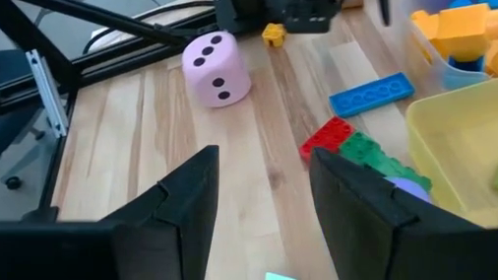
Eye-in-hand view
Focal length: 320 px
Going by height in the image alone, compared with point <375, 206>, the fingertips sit higher.
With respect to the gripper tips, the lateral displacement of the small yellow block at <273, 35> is 0.046 meters to the right.
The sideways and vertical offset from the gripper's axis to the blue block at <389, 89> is 0.179 meters to the right and 0.067 meters down.
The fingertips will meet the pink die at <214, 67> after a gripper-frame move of 0.041 meters to the left, 0.047 meters down and 0.314 meters forward.
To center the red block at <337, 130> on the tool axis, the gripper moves 0.107 meters to the right and 0.105 meters down.
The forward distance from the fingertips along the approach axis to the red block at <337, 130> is 0.246 meters.
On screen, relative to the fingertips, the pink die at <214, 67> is higher.
